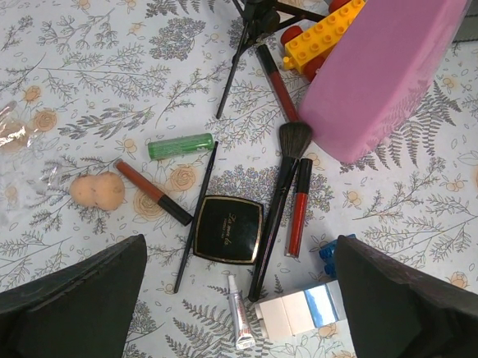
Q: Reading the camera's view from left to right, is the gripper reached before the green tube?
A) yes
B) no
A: B
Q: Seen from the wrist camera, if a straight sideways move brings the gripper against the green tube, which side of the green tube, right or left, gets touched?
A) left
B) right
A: B
